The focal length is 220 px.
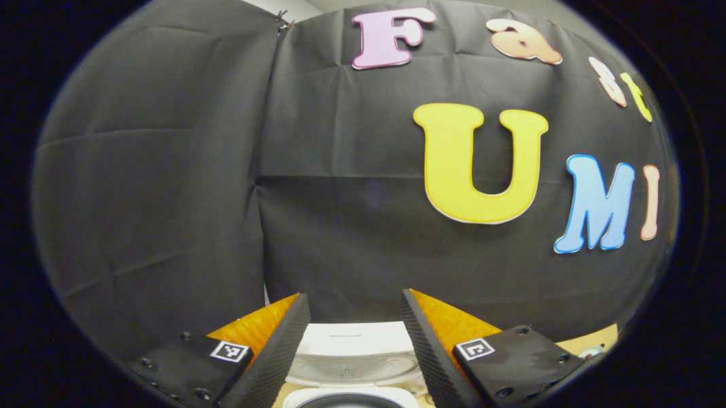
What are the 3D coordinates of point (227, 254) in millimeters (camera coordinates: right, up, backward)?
(-448, -194, -604)

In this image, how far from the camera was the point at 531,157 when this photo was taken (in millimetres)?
416

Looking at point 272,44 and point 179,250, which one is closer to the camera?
point 179,250

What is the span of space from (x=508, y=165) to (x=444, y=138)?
0.616 feet

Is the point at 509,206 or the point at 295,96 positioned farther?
the point at 295,96

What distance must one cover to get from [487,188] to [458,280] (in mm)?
300

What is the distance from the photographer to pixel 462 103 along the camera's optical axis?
47.1 centimetres

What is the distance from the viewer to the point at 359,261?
629mm

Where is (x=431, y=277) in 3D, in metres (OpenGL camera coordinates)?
(0.198, -0.239, -0.567)

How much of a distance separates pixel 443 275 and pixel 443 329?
52.7 cm

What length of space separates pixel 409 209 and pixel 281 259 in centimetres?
49.7

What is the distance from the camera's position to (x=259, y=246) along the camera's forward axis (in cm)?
71.3

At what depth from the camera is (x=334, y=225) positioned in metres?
0.638

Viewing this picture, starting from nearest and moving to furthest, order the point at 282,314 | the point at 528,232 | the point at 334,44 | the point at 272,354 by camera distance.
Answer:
the point at 272,354, the point at 282,314, the point at 528,232, the point at 334,44

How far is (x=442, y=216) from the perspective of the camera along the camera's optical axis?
53.7cm

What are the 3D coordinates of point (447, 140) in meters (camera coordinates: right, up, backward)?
(0.214, 0.181, -0.496)

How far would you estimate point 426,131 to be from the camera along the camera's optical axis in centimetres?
51.1

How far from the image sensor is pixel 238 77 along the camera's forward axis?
0.551 m

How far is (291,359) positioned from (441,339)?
0.084 m

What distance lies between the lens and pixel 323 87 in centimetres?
60.8

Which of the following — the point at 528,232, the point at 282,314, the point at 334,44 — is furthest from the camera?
the point at 334,44

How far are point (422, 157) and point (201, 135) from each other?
65.5 centimetres

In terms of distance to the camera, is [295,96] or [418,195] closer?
[418,195]
